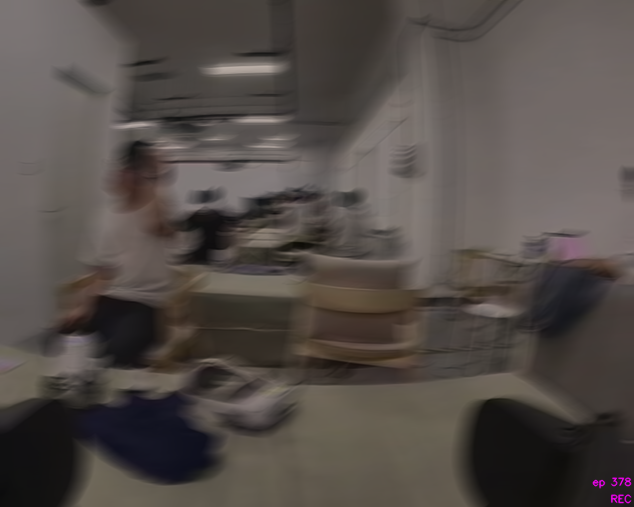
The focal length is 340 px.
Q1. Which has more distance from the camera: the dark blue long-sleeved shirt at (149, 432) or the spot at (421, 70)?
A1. The spot at (421, 70).

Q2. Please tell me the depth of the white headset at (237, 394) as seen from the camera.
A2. About 0.75 metres.

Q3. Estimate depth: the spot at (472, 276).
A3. About 2.73 metres.

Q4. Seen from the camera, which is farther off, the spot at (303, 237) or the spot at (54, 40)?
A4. The spot at (303, 237).

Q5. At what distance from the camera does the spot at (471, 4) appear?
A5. About 3.13 metres.

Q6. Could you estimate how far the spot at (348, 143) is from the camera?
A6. About 7.83 metres.

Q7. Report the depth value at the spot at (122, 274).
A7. About 1.24 metres.

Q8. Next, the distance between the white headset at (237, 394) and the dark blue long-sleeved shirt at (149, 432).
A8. About 0.23 metres.

